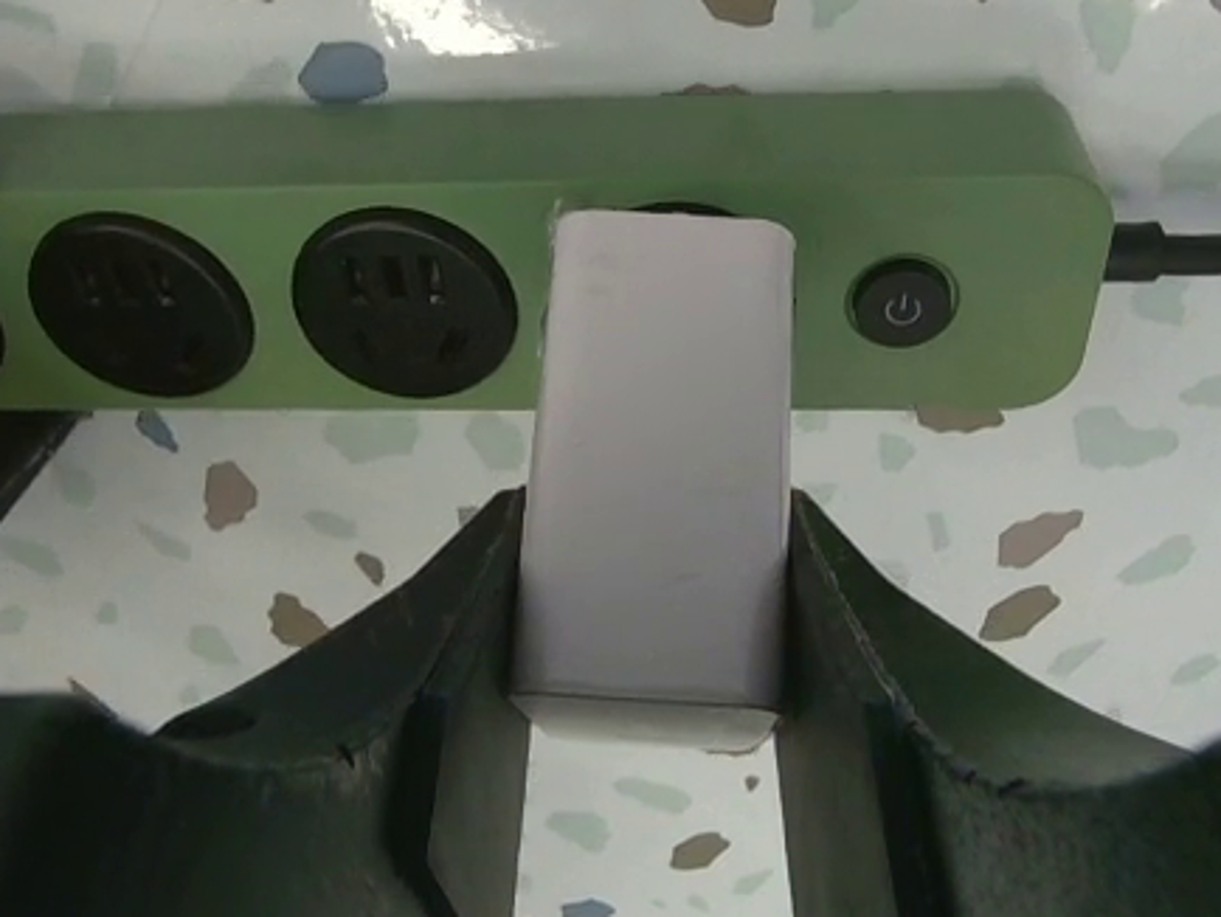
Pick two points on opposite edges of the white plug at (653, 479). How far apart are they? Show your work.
Real size ≈ 3.0 cm
Edges: (531, 473), (790, 486)
Size in the image = √((790 − 531)² + (486 − 473)²) = 259 px
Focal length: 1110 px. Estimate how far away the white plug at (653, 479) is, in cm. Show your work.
Distance from the camera = focal length × real size ÷ size in the image = 1110 × 3.0 ÷ 259 = 12.9 cm
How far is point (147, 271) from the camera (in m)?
0.175
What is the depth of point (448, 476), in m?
0.239
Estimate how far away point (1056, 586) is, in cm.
24.7
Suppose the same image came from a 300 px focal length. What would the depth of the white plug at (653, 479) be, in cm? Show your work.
Distance from the camera = focal length × real size ÷ size in the image = 300 × 3.0 ÷ 259 = 3.5 cm
